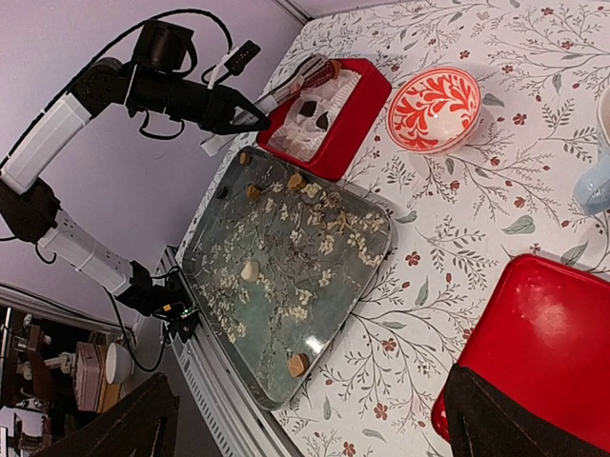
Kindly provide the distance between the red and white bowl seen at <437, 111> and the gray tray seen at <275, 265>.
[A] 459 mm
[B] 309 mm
[B]
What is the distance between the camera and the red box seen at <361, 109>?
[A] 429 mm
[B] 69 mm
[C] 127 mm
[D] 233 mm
[A]
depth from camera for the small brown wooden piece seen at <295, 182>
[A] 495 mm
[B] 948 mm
[A]
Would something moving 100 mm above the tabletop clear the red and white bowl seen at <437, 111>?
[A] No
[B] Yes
[B]
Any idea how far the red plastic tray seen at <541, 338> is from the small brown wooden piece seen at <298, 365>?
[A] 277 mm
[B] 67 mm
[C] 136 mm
[A]
